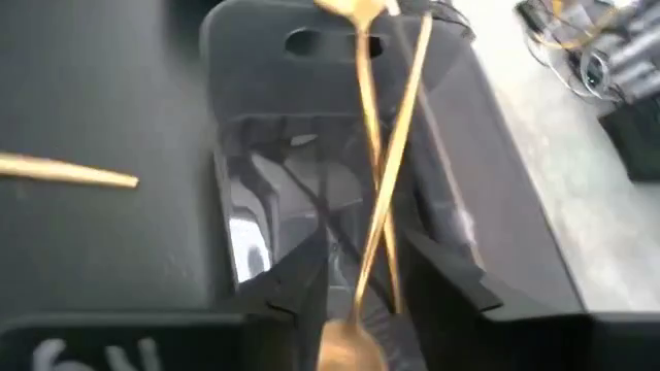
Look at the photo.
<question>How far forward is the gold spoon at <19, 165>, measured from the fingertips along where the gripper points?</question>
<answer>About 5.1cm along the axis.</answer>
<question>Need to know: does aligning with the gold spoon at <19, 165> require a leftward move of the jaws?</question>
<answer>yes</answer>
